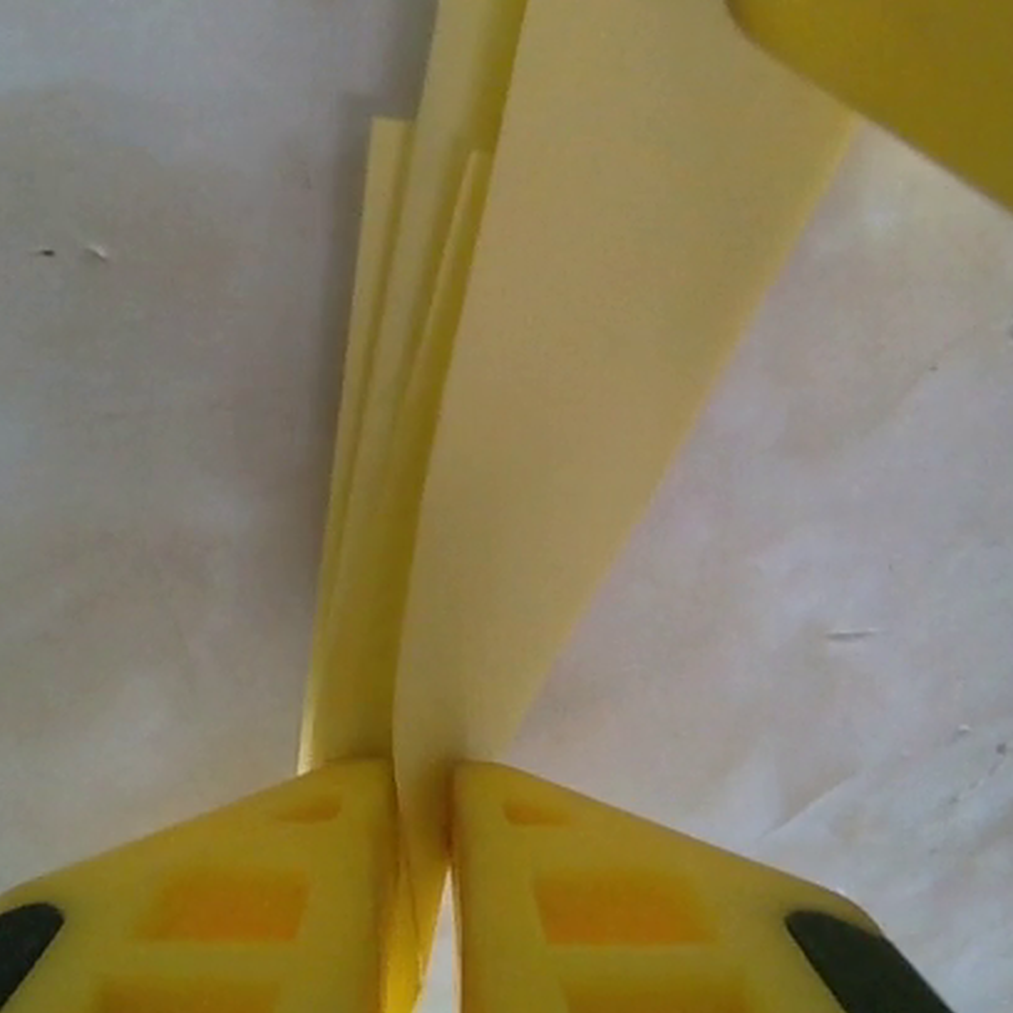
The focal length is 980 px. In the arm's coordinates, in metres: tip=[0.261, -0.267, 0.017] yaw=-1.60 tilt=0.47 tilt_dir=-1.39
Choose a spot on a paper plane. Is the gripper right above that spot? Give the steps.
Paper plane: at (594, 346)
Where the gripper would land: (413, 794)
Gap right in the picture ≈ 0.018 m
Gap up in the picture ≈ 0.043 m
Picture right, in the arm's axes = (cos(yaw), sin(yaw)) = (cos(-1.60), sin(-1.60)) = (-0.029, -1.000)
Picture up, in the arm's axes = (-sin(yaw), cos(yaw)) = (1.000, -0.029)
Move = gap right × picture right + gap up × picture up = 0.018 × (-0.029, -1.000) + 0.043 × (1.000, -0.029) = (0.042, -0.019) m
Target = tip + move = (0.261, -0.267) + (0.042, -0.019) = (0.303, -0.286) m
Length of the move = √(0.042² + (-0.019)²) = 0.046 m
Lined up (within 0.02 m)? 0.046 ≥ 0.02, so no
